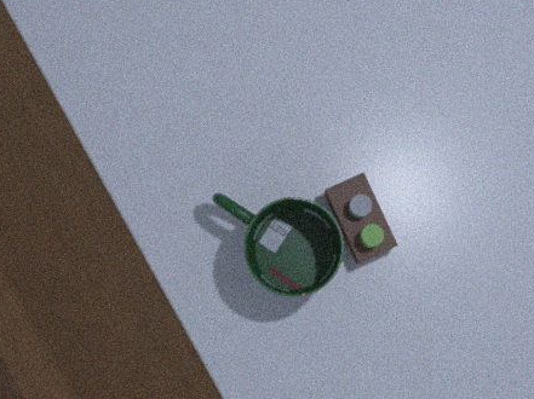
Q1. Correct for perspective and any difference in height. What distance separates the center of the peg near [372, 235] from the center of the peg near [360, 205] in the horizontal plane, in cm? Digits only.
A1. 3

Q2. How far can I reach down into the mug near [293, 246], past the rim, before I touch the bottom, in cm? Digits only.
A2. 10

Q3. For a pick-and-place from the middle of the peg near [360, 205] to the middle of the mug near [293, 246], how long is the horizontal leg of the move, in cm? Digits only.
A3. 7

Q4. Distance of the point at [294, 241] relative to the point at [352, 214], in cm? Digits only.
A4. 8

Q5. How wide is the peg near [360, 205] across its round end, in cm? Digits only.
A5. 2

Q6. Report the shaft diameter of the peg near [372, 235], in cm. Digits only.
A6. 2

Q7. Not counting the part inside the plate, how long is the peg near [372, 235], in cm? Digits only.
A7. 3

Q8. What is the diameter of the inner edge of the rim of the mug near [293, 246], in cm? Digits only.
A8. 8

